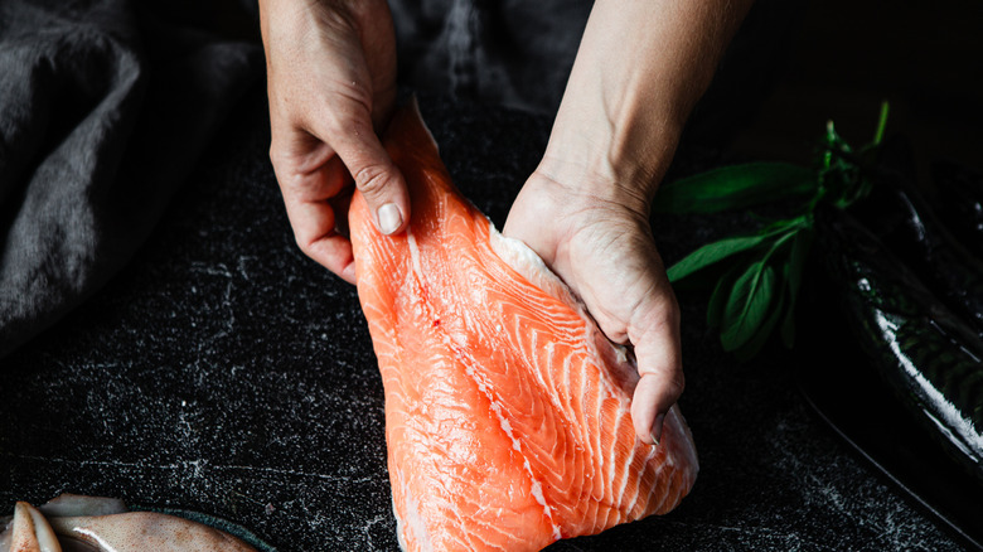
(1) For my lab report, what is the width of the basil leaf near [735, 188]? Reply in plain English.
Solution: Something like 2.2 cm.
